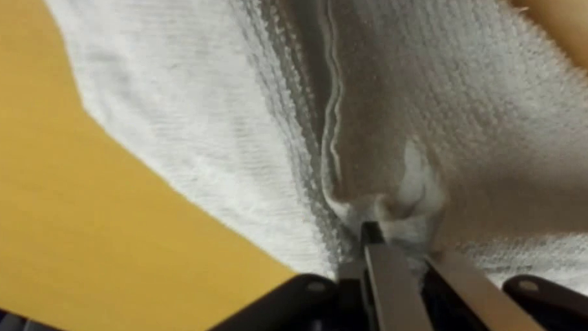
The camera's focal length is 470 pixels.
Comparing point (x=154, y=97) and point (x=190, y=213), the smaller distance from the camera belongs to point (x=154, y=97).
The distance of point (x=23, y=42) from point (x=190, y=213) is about 18.2 cm.
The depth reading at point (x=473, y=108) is 22.9 cm.
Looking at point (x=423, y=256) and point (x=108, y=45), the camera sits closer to point (x=423, y=256).
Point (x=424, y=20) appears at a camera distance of 21.7 cm.
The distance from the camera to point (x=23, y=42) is 34.1 cm.
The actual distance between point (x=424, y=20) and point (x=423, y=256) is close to 12.1 cm.
